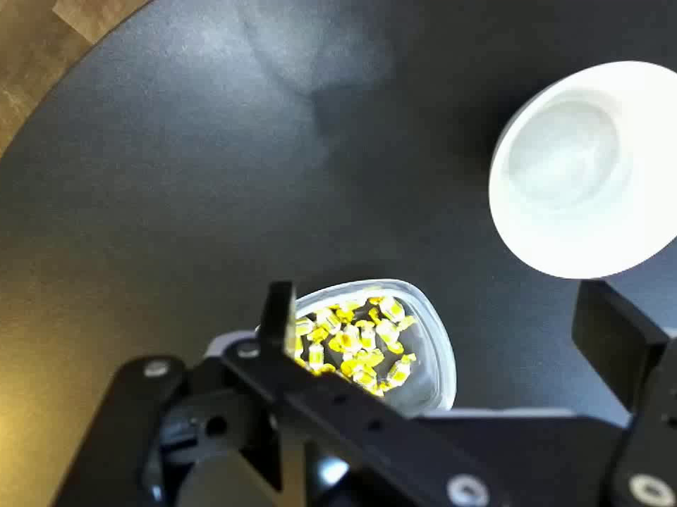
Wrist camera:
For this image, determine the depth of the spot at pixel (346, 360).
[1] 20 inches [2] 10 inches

1

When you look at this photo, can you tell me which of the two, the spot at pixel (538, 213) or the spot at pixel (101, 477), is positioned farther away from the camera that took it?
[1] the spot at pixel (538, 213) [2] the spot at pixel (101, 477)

1

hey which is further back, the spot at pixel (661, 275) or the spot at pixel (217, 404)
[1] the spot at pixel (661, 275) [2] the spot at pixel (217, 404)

1

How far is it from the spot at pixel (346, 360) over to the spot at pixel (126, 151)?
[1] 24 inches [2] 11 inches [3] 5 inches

2

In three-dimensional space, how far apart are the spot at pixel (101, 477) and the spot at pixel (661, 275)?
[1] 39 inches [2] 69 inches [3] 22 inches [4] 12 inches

3

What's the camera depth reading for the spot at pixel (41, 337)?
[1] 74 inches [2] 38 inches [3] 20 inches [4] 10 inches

3

